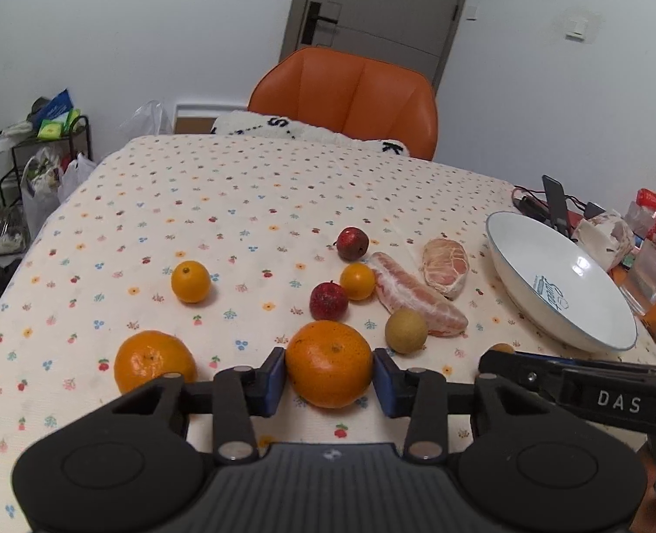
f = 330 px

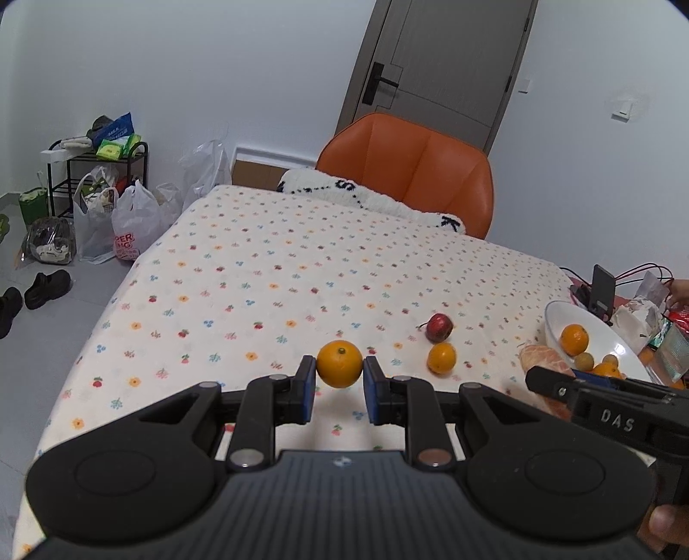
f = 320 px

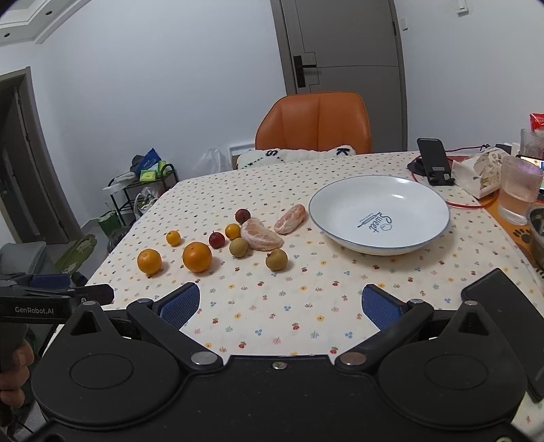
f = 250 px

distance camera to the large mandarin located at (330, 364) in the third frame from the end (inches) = 5.2
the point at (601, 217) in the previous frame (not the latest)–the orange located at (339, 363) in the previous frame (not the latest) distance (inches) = 50.7
